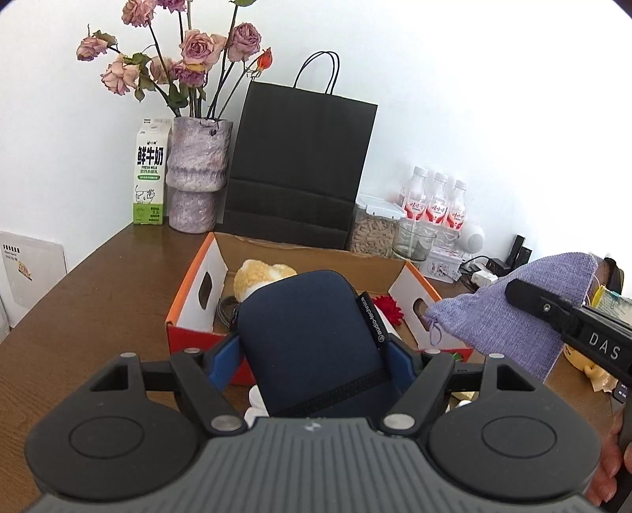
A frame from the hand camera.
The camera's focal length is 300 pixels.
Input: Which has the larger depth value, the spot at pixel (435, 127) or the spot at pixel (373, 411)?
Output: The spot at pixel (435, 127).
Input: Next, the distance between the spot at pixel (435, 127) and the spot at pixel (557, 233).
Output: 61.4 centimetres.
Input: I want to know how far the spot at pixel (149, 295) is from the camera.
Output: 37.0 centimetres.
